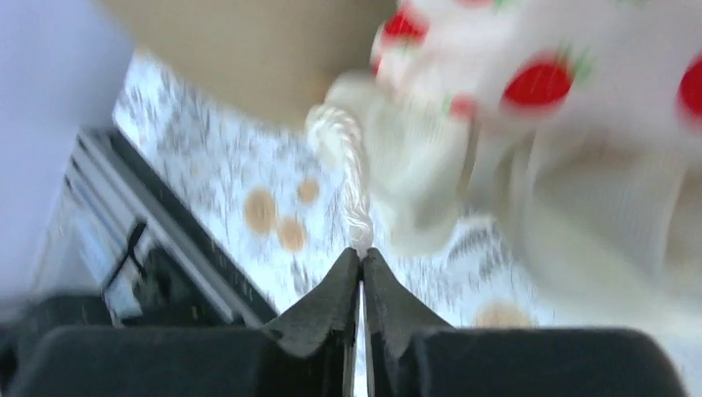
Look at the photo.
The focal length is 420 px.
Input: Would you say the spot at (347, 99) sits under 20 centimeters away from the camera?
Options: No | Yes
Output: Yes
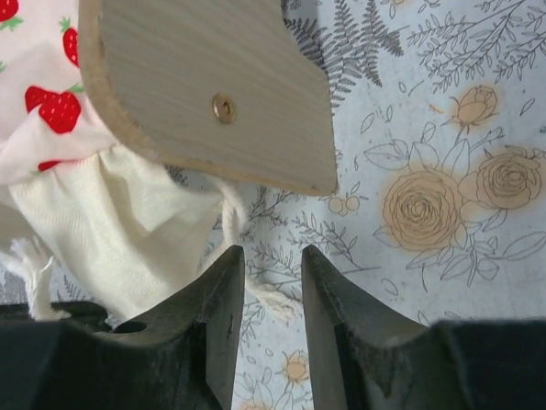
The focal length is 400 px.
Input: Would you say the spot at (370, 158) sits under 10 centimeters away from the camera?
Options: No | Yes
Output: No
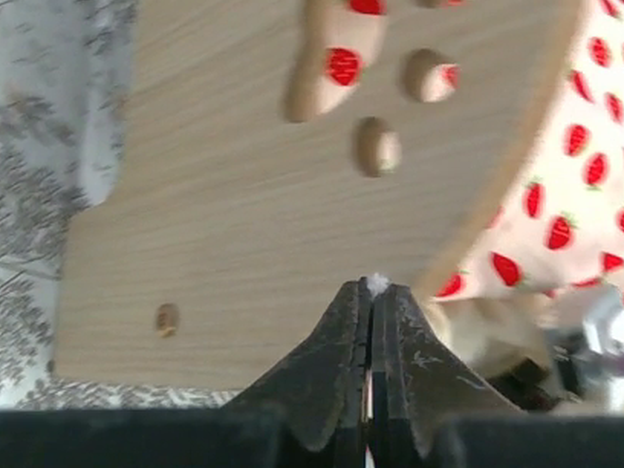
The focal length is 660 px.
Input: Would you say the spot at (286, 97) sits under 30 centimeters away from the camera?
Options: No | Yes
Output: Yes
